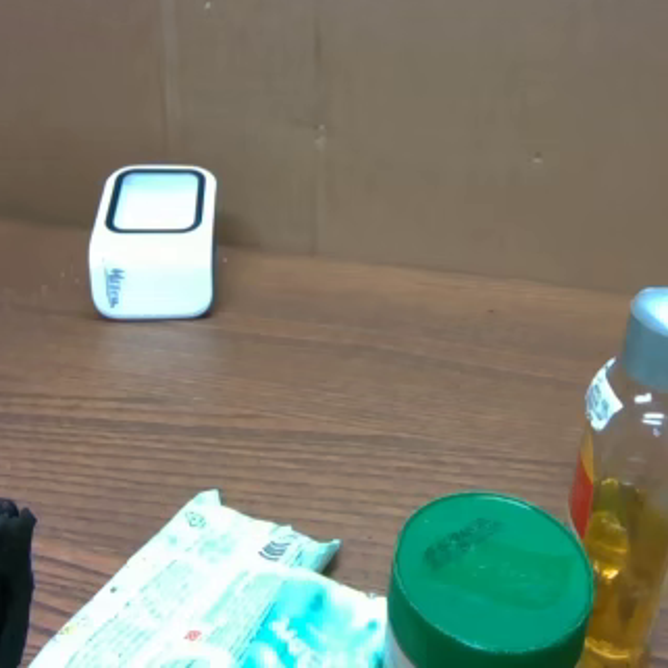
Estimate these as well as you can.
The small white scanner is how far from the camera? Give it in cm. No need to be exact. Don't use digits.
fifty centimetres

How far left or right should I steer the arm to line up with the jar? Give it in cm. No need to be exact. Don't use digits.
right three centimetres

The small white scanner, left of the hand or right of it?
left

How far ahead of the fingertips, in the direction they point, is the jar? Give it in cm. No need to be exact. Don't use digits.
eight centimetres

